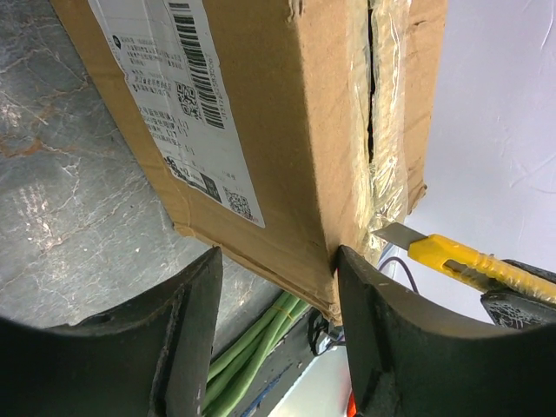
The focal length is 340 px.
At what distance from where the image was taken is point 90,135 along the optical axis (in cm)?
17.7

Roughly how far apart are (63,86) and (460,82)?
63.8cm

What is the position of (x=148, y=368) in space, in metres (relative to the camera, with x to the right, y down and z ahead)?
(-0.025, 0.030, 0.063)

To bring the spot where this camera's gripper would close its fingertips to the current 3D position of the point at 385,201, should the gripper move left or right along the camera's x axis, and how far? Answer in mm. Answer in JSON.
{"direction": "right", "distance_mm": 56}

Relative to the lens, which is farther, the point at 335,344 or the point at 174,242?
the point at 335,344

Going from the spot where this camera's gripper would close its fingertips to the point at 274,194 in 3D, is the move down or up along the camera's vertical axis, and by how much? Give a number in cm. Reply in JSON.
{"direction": "up", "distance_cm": 2.5}

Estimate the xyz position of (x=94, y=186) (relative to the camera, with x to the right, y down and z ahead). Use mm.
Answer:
(-104, -13, 186)

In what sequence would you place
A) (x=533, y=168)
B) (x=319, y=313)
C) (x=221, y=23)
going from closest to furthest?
(x=221, y=23) < (x=319, y=313) < (x=533, y=168)

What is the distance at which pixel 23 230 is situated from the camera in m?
0.164

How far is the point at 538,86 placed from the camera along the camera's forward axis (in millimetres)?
550

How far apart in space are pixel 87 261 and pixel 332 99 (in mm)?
169

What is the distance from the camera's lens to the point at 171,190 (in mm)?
199

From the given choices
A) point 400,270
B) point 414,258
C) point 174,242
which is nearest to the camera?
point 414,258

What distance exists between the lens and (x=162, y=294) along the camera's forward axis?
0.091 m

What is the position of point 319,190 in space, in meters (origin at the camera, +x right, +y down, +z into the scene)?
(0.012, -0.006, 0.116)

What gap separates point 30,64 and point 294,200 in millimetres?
131

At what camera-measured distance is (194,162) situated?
157 mm

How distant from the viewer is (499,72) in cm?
57.0

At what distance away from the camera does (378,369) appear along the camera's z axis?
78mm

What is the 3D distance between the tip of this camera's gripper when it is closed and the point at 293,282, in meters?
0.034

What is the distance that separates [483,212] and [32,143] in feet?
2.386

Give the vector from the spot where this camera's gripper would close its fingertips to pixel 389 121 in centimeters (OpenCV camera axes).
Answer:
(5.0, -5.9, 0.4)

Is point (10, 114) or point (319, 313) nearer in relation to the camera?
point (10, 114)

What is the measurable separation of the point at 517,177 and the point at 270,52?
0.678 meters

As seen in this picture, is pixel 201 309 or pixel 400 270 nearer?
pixel 201 309

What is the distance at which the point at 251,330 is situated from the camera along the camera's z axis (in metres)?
0.354

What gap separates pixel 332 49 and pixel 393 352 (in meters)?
0.080
